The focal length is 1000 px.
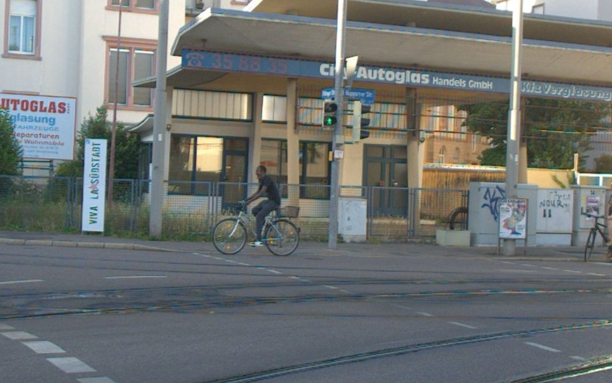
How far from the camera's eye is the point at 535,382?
816cm

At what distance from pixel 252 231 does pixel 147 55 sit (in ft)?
77.3

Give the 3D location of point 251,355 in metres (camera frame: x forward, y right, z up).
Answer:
(8.52, -0.46, -1.32)

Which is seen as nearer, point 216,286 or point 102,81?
point 216,286

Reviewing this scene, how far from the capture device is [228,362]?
820 cm

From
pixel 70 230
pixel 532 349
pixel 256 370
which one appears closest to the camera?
pixel 256 370

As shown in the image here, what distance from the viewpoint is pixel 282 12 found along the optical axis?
24960mm

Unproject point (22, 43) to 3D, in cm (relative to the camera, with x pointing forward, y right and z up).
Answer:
(4038, -1160, 579)

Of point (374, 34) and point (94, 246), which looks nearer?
point (94, 246)

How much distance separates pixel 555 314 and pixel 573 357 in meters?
3.07

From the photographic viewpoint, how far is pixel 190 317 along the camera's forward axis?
10478mm

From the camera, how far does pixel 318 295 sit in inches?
517

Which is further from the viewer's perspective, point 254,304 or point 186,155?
point 186,155

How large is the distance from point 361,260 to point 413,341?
9.71 metres

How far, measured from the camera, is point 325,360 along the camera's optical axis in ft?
28.3

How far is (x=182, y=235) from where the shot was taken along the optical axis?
2300 cm

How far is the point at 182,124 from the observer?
34.8 meters

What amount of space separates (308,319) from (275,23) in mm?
13164

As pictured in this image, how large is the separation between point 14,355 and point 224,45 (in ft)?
54.8

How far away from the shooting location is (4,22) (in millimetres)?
39813

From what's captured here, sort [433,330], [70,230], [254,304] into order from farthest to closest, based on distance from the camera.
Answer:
[70,230] → [254,304] → [433,330]

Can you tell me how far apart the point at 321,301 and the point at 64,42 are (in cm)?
3105

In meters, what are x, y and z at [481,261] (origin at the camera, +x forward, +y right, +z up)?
(20.38, 3.49, -1.34)
